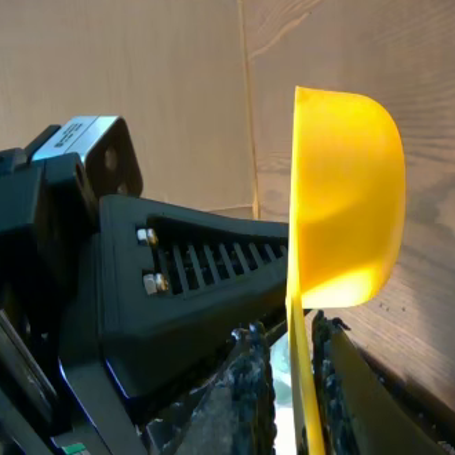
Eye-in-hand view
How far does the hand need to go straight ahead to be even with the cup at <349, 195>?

24 mm.

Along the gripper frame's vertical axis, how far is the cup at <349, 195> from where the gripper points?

30 mm up.

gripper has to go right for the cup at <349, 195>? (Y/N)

Y.

